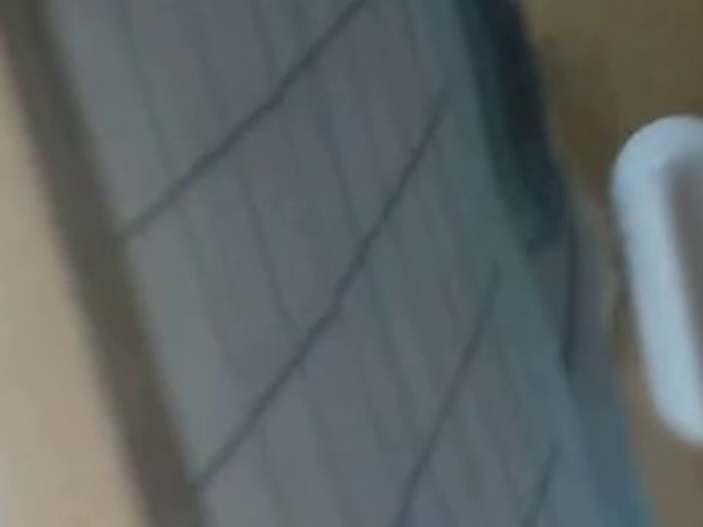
Input: Judge whether the point at (x=22, y=276) lies more than 10 cm away from the camera.
Output: yes
Input: distance camera the point at (x=30, y=517)
Give it in centimeters.
Output: 24.7 cm
Input: Let me check the distance from the point at (x=30, y=517) to the point at (x=22, y=276). Give it in centimeters.
Output: 3.8 cm
Input: Camera distance of the point at (x=124, y=469) in centimeters?
Output: 23.4 cm
Input: What's the distance from my viewpoint to the point at (x=76, y=81) in centimeters?
Output: 22.6 cm
Input: For this image, determine the depth of the point at (x=20, y=212). Give it in centimeters.
Output: 23.2 cm
